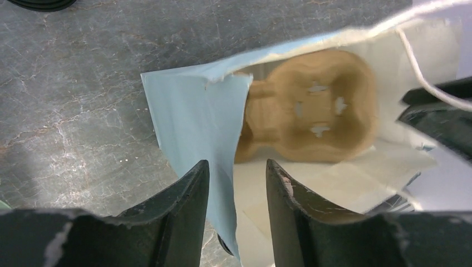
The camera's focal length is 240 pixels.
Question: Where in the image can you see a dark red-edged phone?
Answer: not in the image

Question: How distant is the carrier at (311, 111) from the gripper fingertips (m)? Round it.
Answer: 0.12 m

